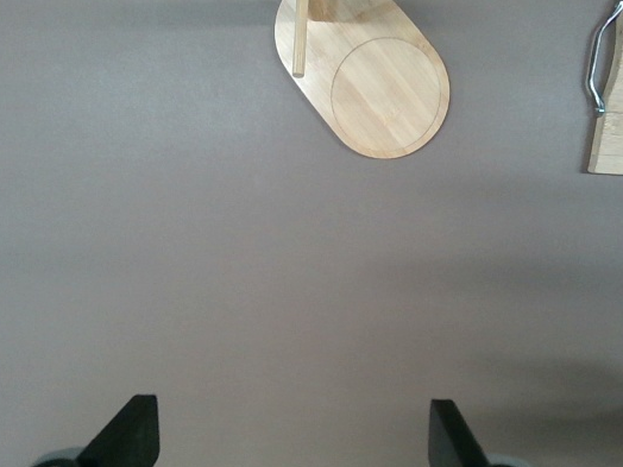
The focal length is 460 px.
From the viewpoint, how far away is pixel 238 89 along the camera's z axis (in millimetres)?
534

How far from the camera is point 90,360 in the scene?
619 mm

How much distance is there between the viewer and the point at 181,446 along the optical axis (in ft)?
2.086

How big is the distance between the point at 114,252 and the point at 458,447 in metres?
0.550

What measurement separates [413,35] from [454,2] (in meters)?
0.056

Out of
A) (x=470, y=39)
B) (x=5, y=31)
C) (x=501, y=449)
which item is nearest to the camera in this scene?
(x=470, y=39)

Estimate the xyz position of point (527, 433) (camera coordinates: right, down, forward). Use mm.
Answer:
(286, 264, 589)

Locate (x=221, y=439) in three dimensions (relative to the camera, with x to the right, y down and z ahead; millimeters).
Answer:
(-124, 285, 628)

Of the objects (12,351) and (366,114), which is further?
(12,351)

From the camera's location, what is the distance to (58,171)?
1.868ft

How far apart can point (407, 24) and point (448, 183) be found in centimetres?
18.0

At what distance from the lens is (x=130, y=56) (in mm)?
536

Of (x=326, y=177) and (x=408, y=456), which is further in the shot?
(x=408, y=456)

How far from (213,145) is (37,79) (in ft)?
0.719

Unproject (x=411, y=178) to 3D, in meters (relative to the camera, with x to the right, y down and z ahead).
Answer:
(0.117, -0.063, 0.537)

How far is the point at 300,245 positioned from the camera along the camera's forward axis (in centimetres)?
56.4

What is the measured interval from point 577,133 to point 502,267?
173 mm

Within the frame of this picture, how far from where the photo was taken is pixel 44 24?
21.13 inches

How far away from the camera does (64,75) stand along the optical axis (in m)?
0.546

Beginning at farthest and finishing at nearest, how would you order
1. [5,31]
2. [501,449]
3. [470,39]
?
[501,449], [5,31], [470,39]

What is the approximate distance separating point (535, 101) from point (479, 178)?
0.102m

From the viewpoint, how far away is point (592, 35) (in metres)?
0.491
